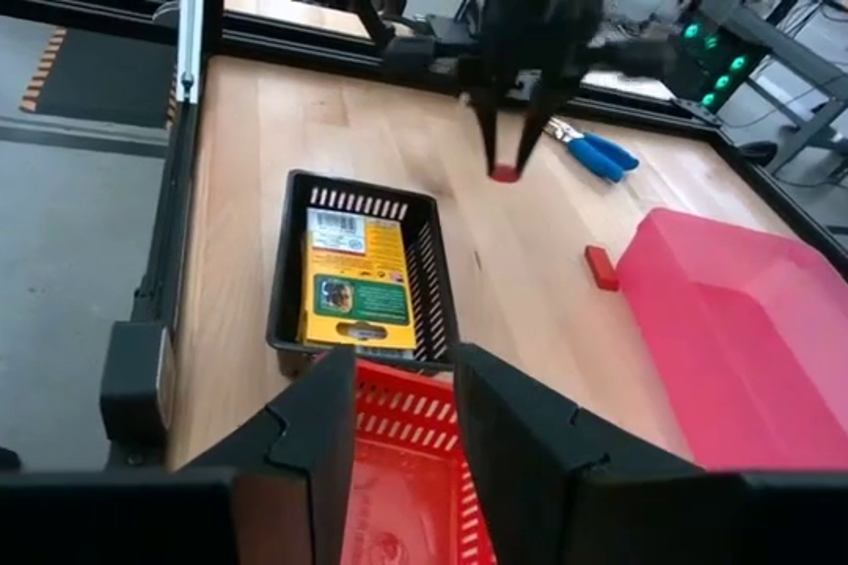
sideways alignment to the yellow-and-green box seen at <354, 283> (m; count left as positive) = +0.02
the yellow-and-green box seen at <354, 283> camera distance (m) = 0.34
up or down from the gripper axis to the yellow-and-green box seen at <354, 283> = down
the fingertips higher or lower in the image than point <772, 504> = higher
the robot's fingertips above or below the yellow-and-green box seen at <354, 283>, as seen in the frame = below
